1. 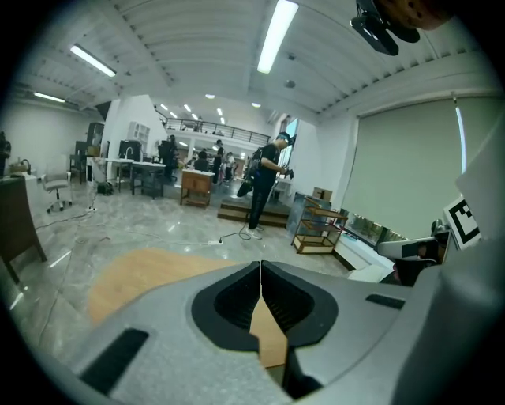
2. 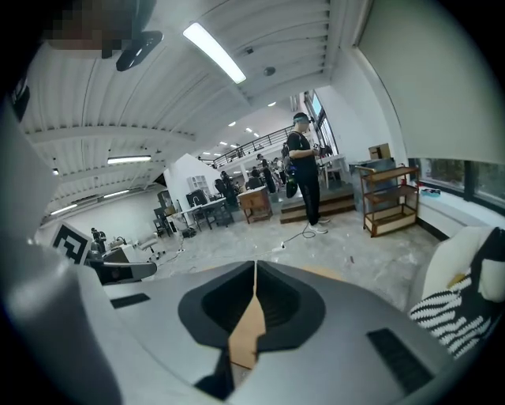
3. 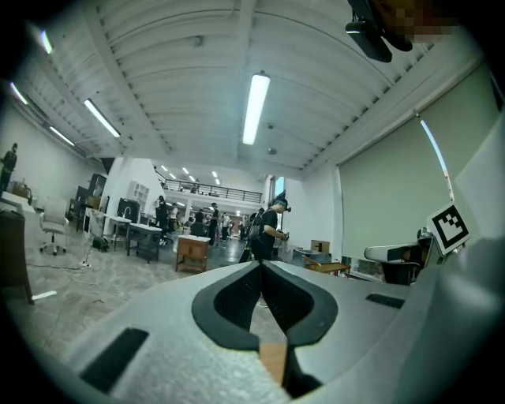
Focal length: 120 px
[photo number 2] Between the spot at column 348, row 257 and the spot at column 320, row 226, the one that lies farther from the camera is the spot at column 320, row 226.
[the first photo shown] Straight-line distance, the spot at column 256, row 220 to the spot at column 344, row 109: 2.69 metres.
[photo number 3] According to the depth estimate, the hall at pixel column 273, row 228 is 1.55 metres from the camera.
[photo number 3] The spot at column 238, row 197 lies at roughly 4.99 metres from the camera.
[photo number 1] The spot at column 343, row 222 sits 1.91 metres from the camera.
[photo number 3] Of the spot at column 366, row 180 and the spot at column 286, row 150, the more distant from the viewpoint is the spot at column 286, row 150.
